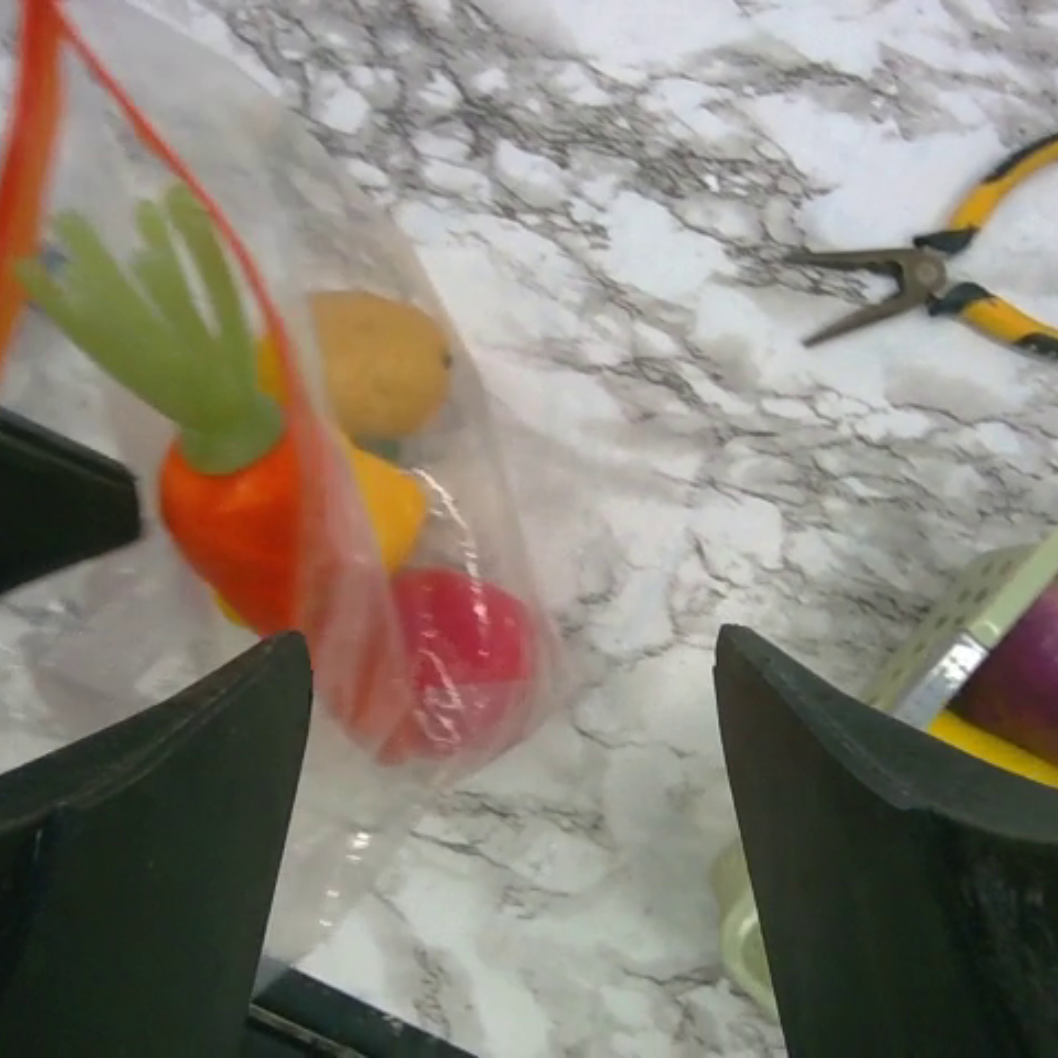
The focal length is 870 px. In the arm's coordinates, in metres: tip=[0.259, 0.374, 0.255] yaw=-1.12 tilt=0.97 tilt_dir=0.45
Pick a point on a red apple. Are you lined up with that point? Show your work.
Red apple: at (466, 651)
Spot straight below the gripper: (533, 634)
Gap right in the picture ≈ -0.023 m
Gap up in the picture ≈ -0.006 m
Picture right, in the arm's axes = (cos(yaw), sin(yaw)) = (cos(-1.12), sin(-1.12)) = (0.436, -0.900)
Picture up, in the arm's axes = (-sin(yaw), cos(yaw)) = (0.900, 0.436)
Move = gap right × picture right + gap up × picture up = -0.023 × (0.436, -0.900) + (-0.006) × (0.900, 0.436) = (-0.015, 0.018) m
Goal = tip + move = (0.259, 0.374) + (-0.015, 0.018) = (0.244, 0.392) m
Length of the move = √((-0.015)² + 0.018²) = 0.023 m
Lined up (within 0.02 m)? 0.023 ≥ 0.02, so no
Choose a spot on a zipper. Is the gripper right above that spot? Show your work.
Zipper: at (1, 243)
Spot straight below the gripper: (533, 634)
Gap right in the picture ≈ -0.091 m
Gap up in the picture ≈ 0.073 m
Picture right, in the arm's axes = (cos(yaw), sin(yaw)) = (cos(-1.12), sin(-1.12)) = (0.436, -0.900)
Picture up, in the arm's axes = (-sin(yaw), cos(yaw)) = (0.900, 0.436)
Move = gap right × picture right + gap up × picture up = -0.091 × (0.436, -0.900) + 0.073 × (0.900, 0.436) = (0.026, 0.114) m
Goal = tip + move = (0.259, 0.374) + (0.026, 0.114) = (0.285, 0.488) m
Length of the move = √(0.026² + 0.114²) = 0.117 m
Lined up (within 0.02 m)? 0.117 ≥ 0.02, so no
